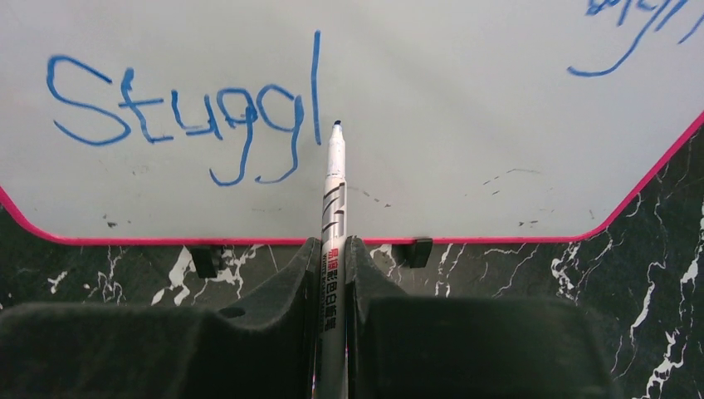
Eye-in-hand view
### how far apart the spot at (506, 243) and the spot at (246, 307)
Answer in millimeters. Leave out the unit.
290

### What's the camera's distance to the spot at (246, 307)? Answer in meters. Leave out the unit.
0.078

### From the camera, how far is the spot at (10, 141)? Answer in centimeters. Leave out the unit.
18.6

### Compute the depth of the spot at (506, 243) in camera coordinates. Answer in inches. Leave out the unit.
12.6

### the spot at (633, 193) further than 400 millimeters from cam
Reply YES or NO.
NO

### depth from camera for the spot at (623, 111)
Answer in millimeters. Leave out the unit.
210

